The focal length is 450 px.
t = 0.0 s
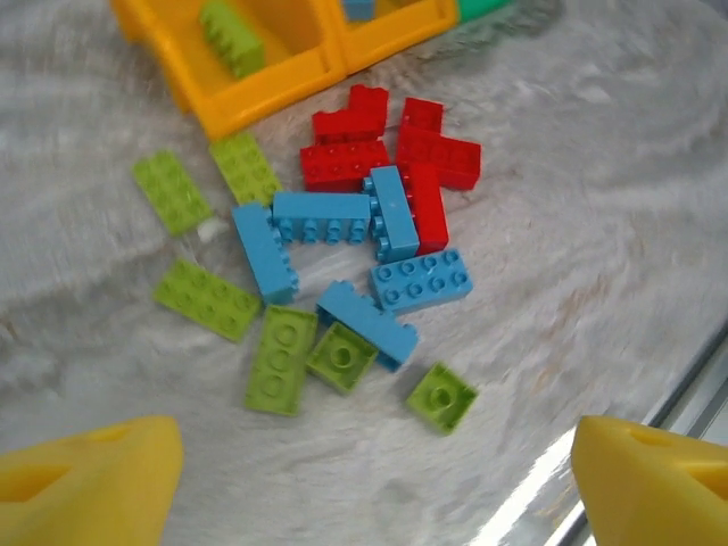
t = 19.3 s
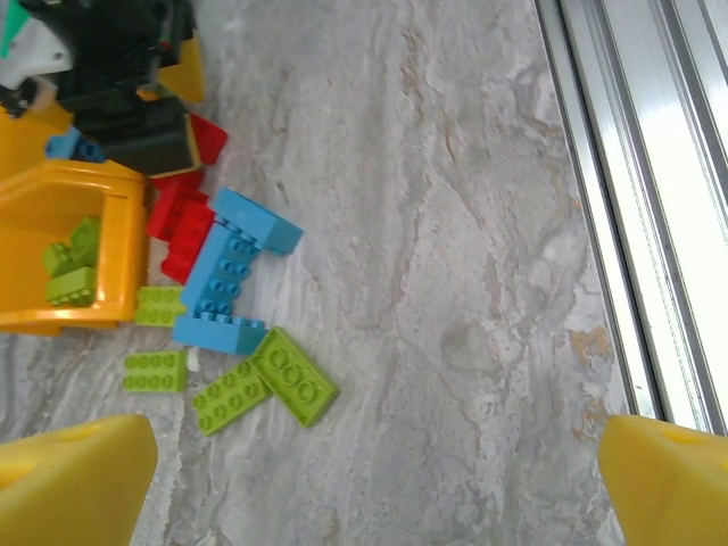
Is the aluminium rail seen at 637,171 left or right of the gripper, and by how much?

13.5 cm to the right

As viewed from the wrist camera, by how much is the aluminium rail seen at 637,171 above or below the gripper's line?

2.1 cm up

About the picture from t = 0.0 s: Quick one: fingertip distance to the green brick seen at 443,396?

~18.6 cm

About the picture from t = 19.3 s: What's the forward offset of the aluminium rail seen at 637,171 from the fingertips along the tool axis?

~16.1 cm

